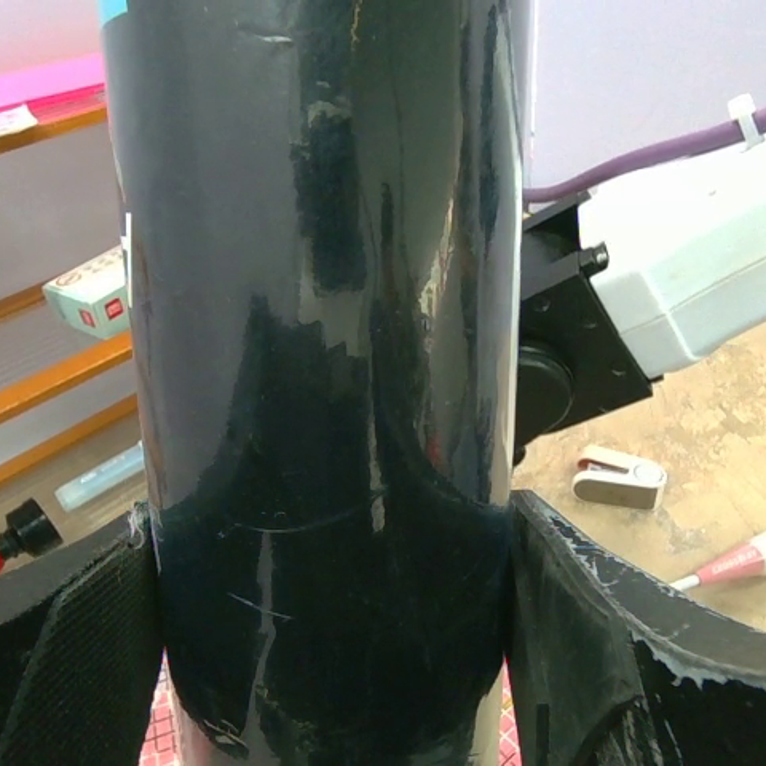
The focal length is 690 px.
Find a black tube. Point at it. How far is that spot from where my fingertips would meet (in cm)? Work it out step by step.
Where the fingertips would meet: pixel (355, 505), depth ≈ 14.8 cm
Black tube: pixel (313, 115), depth ≈ 8.2 cm
Ahead = object depth - fingertip depth = 8.2 - 14.8 = -6.6 cm
Right of the fingertips ≈ -0.2 cm
Down from the fingertips ≈ -5.8 cm
Distance = √(ahead² + right² + down²) = √((-6.6)² + (-0.2)² + (-5.8)²) = 8.8 cm
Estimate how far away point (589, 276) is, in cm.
21.7
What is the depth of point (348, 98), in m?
0.082
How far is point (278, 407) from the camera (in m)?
0.092
